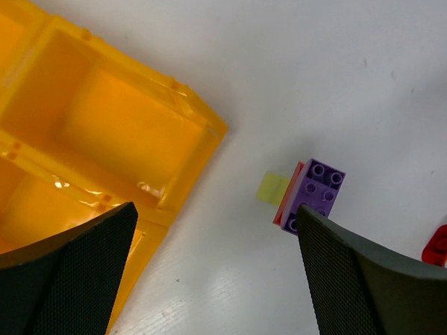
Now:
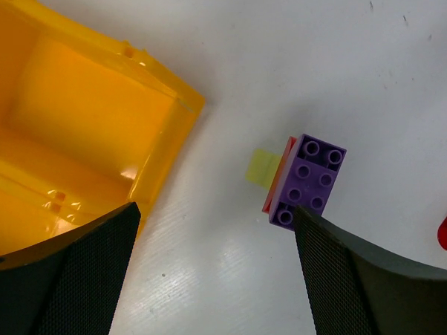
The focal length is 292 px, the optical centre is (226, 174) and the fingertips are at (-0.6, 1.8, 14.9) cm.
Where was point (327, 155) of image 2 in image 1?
[330, 176]
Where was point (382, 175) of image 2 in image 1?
[374, 200]
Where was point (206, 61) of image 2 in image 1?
[230, 96]
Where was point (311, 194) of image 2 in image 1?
[316, 207]
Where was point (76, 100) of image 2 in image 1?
[116, 121]
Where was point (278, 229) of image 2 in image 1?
[284, 241]
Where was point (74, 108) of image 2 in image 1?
[114, 128]
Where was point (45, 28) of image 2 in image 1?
[102, 62]
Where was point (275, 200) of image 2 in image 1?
[286, 212]
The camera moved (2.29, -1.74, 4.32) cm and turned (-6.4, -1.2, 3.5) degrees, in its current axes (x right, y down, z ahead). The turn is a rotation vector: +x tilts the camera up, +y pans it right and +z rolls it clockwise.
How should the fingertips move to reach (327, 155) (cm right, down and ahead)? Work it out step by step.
In image 1: (330, 176)
Lens distortion: small
Corrected for the turn = (330, 176) rotated by (6.4, 1.2, -3.5) degrees = (337, 137)
Disparity in y = 137 - 155 = -18 px
Pixels from centre = 137 - 174 = -37 px
Depth = (focal length * move down - pixels from centre * move ahead) / disparity = (292 * (-1.74) - (-37) * 4.32) / (-18) = (-508.08 - (-159.84)) / (-18) = -348.24 / (-18) = 19.3 cm
Right of the camera = (x - centre x) * depth / focal length = (327 - 226) * 19.3 / 292 = 6.7 cm
Down from the camera = (y - centre y) * depth / focal length = (155 - 174) * 19.3 / 292 = -1.3 cm
Offset = (right, down, depth) - fingertips = (6.7, -1.3, 19.3) - (-0.6, 1.8, 14.9) = (7.3, -3.1, 4.4) cm
Between the fingers? no
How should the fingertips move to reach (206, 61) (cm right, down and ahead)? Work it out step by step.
In image 1: (230, 96)
Lens distortion: small
Corrected for the turn = (230, 96) rotated by (6.4, 1.2, -3.5) degrees = (230, 60)
Disparity in x = 230 - 206 = 24 px
Pixels from centre = 230 - 226 = 4 px
Depth = (focal length * move right - pixels from centre * move ahead) / disparity = (292 * 2.29 - 4 * 4.32) / 24 = (668.68 - 17.28) / 24 = 651.4 / 24 = 27.1 cm
Right of the camera = (x - centre x) * depth / focal length = (206 - 226) * 27.1 / 292 = -1.9 cm
Down from the camera = (y - centre y) * depth / focal length = (61 - 174) * 27.1 / 292 = -10.5 cm
Offset = (right, down, depth) - fingertips = (-1.9, -10.5, 27.1) - (-0.6, 1.8, 14.9) = (-1.3, -12.3, 12.2) cm
Between the fingers? no
